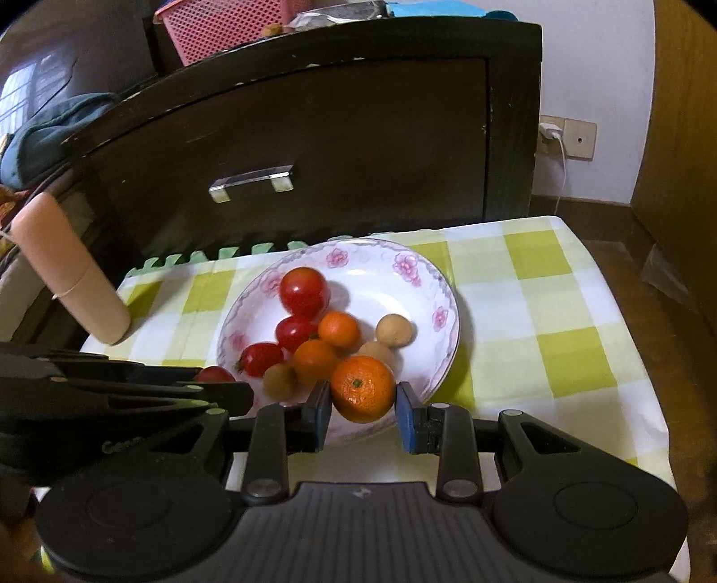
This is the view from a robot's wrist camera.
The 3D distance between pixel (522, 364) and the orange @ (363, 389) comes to 0.146 m.
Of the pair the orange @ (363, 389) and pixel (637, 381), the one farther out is pixel (637, 381).
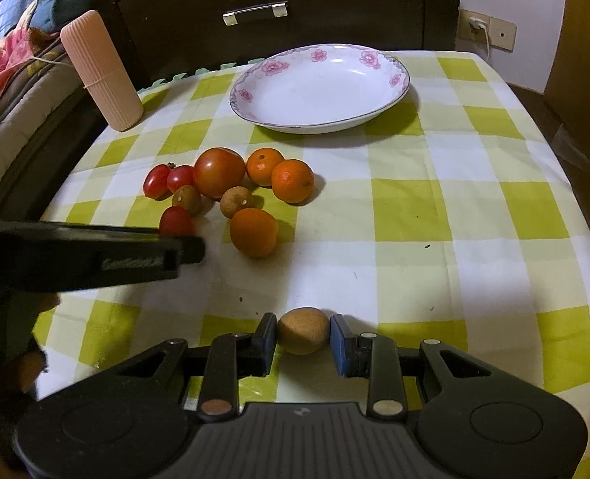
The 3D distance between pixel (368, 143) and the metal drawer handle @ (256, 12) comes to 0.258 m.
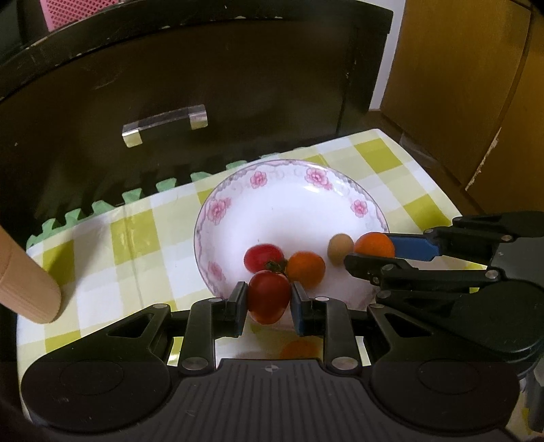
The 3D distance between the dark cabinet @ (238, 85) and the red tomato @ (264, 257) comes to 0.180 m.
